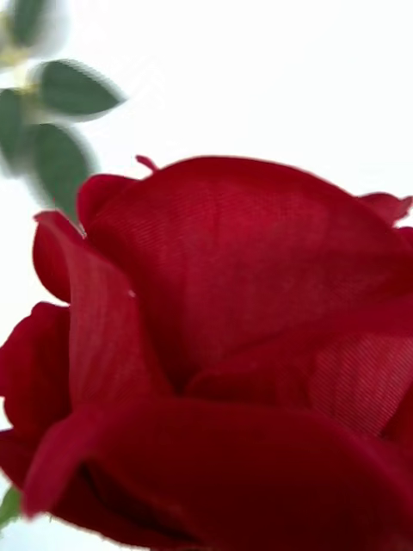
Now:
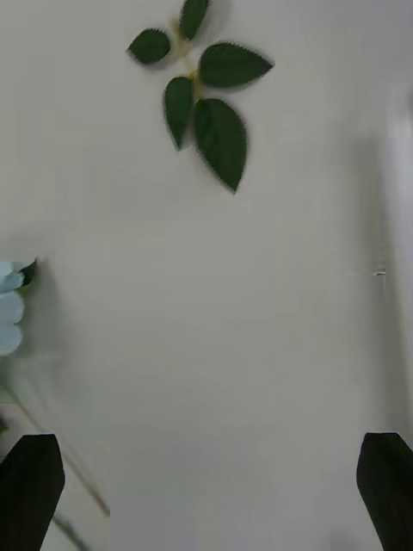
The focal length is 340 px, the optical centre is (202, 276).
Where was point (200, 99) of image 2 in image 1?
[35, 122]
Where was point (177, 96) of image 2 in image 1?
[6, 113]
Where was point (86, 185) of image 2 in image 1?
out of view
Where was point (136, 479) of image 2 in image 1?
out of view
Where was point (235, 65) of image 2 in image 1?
[80, 91]
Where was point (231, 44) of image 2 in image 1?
[74, 68]
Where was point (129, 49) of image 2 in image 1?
out of view
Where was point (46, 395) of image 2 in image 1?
out of view
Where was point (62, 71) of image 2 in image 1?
out of view
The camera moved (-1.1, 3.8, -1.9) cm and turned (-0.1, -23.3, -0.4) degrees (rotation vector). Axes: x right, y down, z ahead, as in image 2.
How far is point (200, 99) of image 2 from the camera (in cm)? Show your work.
Match in image 1: (35, 122)
Lens distortion: small
With the camera's turn undone = (35, 122) rotated by (0.1, 23.3, 0.4) degrees = (186, 136)
Disparity in y = 136 - 99 = 37 px
Pixels from centre = 136 - 276 = -140 px
Depth = (focal length * move down - pixels from centre * move ahead) / disparity = (340 * 3.8 - (-140) * (-1.9)) / 37 = (1292 - 266) / 37 = 1026 / 37 = 27.7 cm
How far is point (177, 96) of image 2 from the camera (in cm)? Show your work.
Match in image 1: (6, 113)
Lens distortion: small
With the camera's turn undone = (6, 113) rotated by (0.1, 23.3, 0.4) degrees = (163, 132)
Disparity in y = 132 - 96 = 36 px
Pixels from centre = 132 - 276 = -144 px
Depth = (focal length * move down - pixels from centre * move ahead) / disparity = (340 * 3.8 - (-144) * (-1.9)) / 36 = (1292 - 273.6) / 36 = 1018.4 / 36 = 28.3 cm
